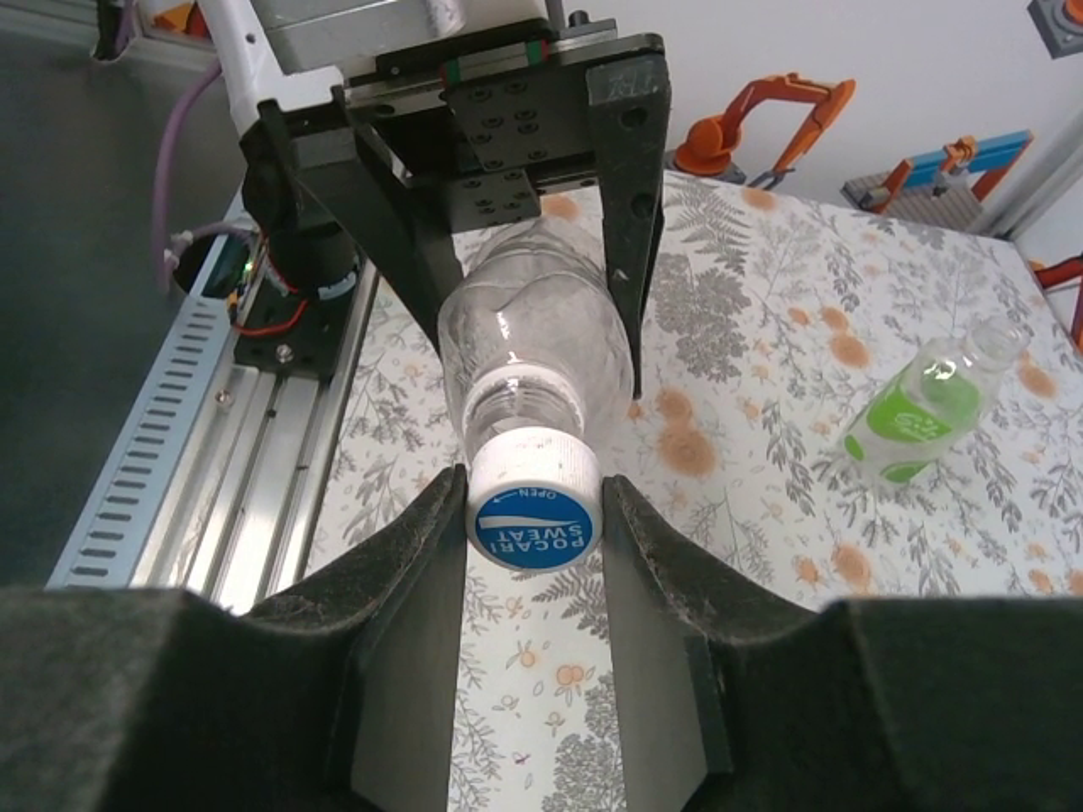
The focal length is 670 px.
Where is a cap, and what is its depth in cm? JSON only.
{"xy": [535, 474], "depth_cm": 13.0}
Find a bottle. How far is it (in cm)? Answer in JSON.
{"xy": [535, 354], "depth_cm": 17.5}
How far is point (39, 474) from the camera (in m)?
0.400
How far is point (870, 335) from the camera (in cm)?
63.5
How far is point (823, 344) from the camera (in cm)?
61.5
